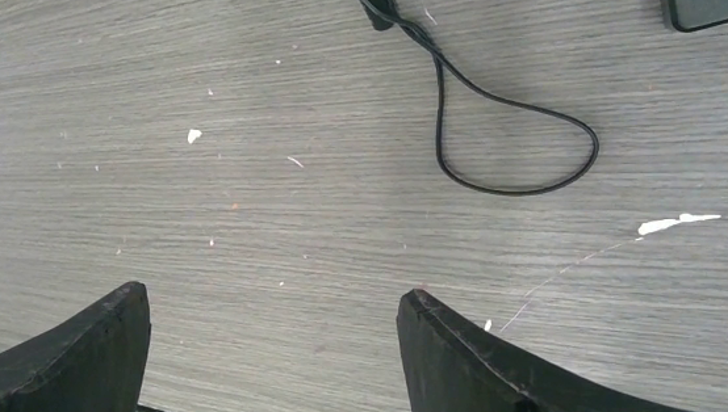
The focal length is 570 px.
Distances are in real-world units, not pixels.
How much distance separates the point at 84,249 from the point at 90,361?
306 millimetres

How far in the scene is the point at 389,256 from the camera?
28.7cm

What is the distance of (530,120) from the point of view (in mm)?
250

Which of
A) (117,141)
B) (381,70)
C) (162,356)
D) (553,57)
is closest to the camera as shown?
(553,57)

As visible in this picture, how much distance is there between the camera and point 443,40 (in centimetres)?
25.4

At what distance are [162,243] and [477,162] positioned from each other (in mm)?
195

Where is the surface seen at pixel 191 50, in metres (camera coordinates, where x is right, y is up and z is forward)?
(-0.093, 0.084, 0.299)

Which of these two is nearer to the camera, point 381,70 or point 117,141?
point 381,70

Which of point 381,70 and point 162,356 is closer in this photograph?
point 381,70

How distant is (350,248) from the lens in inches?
11.58

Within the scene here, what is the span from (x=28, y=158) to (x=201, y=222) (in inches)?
5.86

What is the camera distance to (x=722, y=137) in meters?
0.228

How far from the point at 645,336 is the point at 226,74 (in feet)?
0.758

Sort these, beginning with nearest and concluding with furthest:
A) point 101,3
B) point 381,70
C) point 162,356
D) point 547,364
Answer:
point 547,364
point 381,70
point 101,3
point 162,356

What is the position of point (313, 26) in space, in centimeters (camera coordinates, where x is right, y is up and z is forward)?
(-2.5, 8.5, 27.2)

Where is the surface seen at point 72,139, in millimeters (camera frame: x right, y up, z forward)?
(-187, 43, 345)

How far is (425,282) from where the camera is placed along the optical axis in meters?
0.284

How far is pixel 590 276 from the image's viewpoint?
10.09 inches

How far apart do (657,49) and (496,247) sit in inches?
3.90

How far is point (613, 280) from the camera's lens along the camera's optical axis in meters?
0.254

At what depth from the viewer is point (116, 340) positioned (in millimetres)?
110

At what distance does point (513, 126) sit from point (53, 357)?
210mm

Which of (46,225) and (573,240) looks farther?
(46,225)
